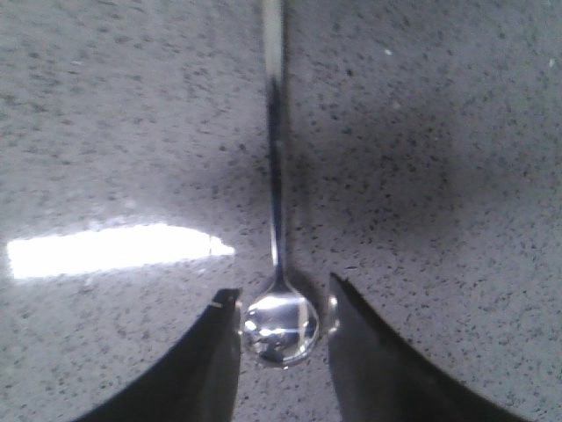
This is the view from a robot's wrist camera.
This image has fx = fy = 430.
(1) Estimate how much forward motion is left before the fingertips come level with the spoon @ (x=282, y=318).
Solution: Approx. 81 millimeters
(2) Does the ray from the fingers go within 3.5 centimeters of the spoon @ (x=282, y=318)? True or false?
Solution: False
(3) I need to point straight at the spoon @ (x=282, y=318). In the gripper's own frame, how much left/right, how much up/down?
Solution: Left 2 millimeters; down 58 millimeters
